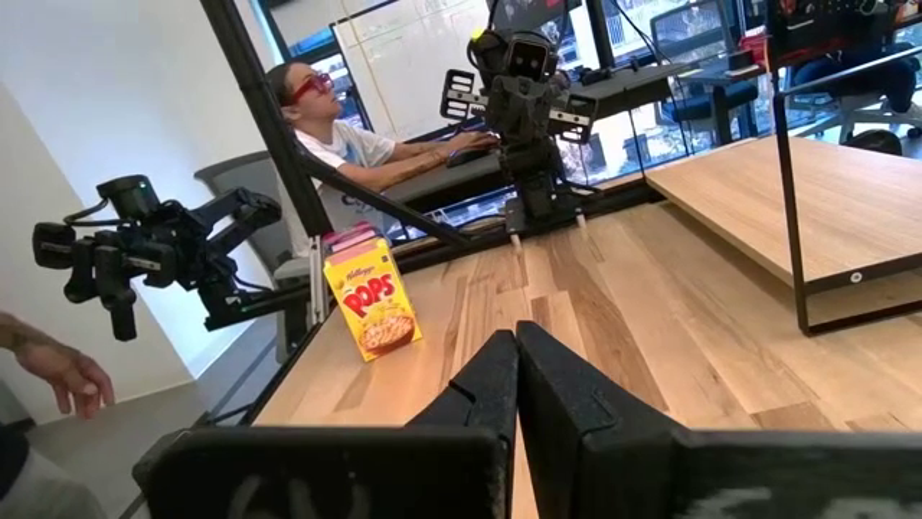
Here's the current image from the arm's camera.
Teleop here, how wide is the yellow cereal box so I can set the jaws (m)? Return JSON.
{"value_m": 0.072}
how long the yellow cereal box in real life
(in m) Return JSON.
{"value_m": 0.127}
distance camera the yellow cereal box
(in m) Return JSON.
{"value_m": 0.517}
